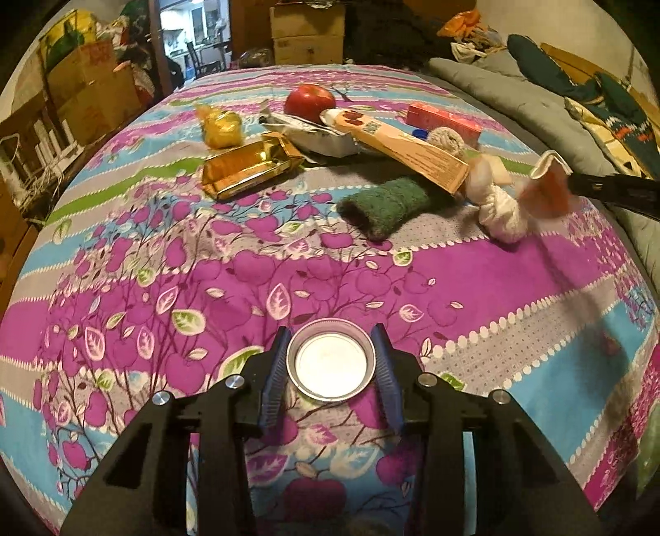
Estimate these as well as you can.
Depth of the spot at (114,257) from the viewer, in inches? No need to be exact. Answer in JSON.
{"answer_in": 6}
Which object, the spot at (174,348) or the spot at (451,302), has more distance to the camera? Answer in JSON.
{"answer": "spot at (451,302)"}
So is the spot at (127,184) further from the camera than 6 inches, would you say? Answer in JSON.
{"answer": true}
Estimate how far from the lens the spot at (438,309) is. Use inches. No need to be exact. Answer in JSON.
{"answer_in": 6}
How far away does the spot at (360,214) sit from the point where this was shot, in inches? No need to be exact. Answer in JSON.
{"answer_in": 8}
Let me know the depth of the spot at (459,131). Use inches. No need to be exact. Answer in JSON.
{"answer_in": 13}
